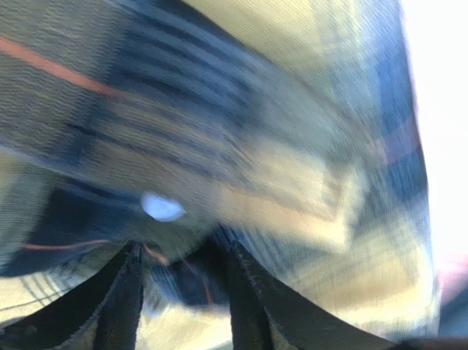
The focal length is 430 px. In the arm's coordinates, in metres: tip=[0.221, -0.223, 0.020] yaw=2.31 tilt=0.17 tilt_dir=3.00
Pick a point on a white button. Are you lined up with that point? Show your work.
White button: at (162, 209)
Going straight down, the gripper lands at: (184, 247)
Offset right in the picture ≈ -0.007 m
Offset up in the picture ≈ 0.019 m
Picture right, in the arm's axes = (cos(yaw), sin(yaw)) = (cos(2.31), sin(2.31)) = (-0.674, 0.739)
Picture up, in the arm's axes = (-sin(yaw), cos(yaw)) = (-0.739, -0.674)
Move = offset right · picture right + offset up · picture up = -0.007 · (-0.674, 0.739) + 0.019 · (-0.739, -0.674) = (-0.009, -0.018) m
New position = tip + move = (0.221, -0.223) + (-0.009, -0.018) = (0.212, -0.241) m
Distance to move = √((-0.009)² + (-0.018)²) = 0.02012 m
Lined up (within 0.02 m)? 0.02012 ≥ 0.02, so no
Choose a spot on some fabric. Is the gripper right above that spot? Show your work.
Fabric: at (2, 89)
Going straight down, the gripper lands at: (184, 247)
Offset right in the picture ≈ -0.047 m
Offset up in the picture ≈ 0.060 m
Picture right, in the arm's axes = (cos(yaw), sin(yaw)) = (cos(2.31), sin(2.31)) = (-0.674, 0.739)
Picture up, in the arm's axes = (-sin(yaw), cos(yaw)) = (-0.739, -0.674)
Move = offset right · picture right + offset up · picture up = -0.047 · (-0.674, 0.739) + 0.060 · (-0.739, -0.674) = (-0.013, -0.075) m
New position = tip + move = (0.221, -0.223) + (-0.013, -0.075) = (0.208, -0.298) m
Distance to move = √((-0.013)² + (-0.075)²) = 0.076 m
Lined up (within 0.02 m)? 0.076 ≥ 0.02, so no
